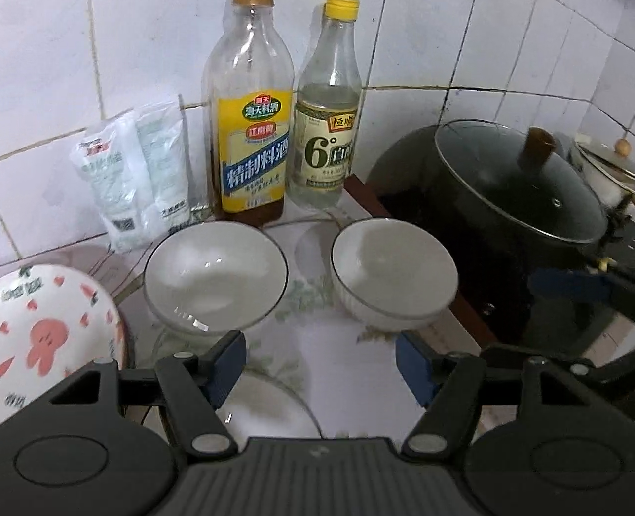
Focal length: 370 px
Prompt: camera to pixel (581, 145) longer than camera to pixel (54, 494)? Reply YES or NO.
Response: YES

Prompt: How far is it from pixel (581, 145) over to pixel (119, 206) in centimeters? Tell me briefly.
Response: Around 80.2 cm, point to point.

Prompt: Depth of pixel (592, 248) from the viewer in centimeters? Tell me briefly.
Response: Approximately 31.7 cm.

Prompt: Check whether the distance from the camera to pixel (137, 293) is below 75 cm. Reply YES or NO.
Response: YES

Prompt: i need the depth for pixel (99, 122)
Answer in centimeters. Tell me briefly.
Response: 27.9 cm, roughly.

Prompt: Looking at this photo, what's the depth of pixel (242, 78) in centimeters? Tell me briefly.
Response: 29.1 cm from the camera.

